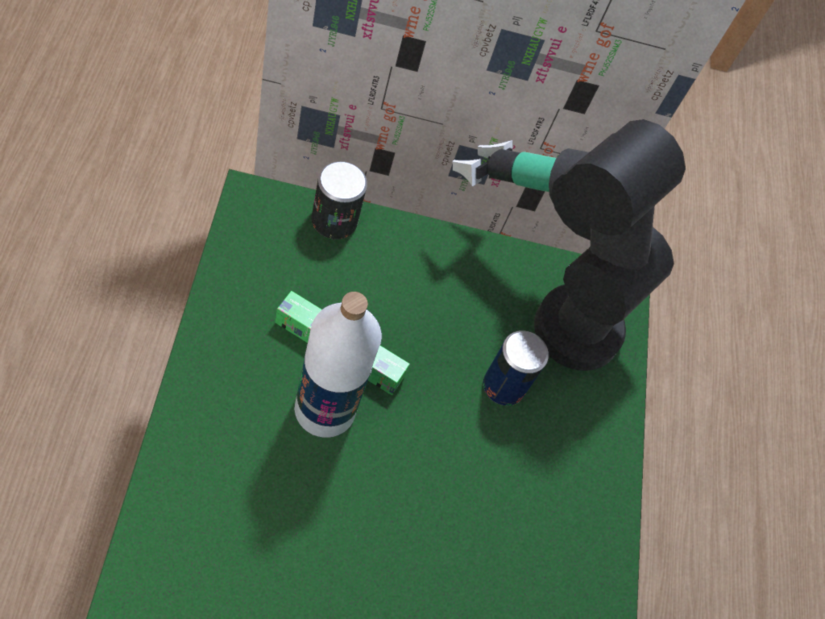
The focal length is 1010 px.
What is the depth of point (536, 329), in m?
1.557
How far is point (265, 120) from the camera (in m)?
1.966
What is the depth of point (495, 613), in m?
1.342
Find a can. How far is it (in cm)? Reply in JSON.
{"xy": [338, 200], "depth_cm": 148.8}
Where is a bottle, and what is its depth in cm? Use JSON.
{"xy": [337, 366], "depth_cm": 122.1}
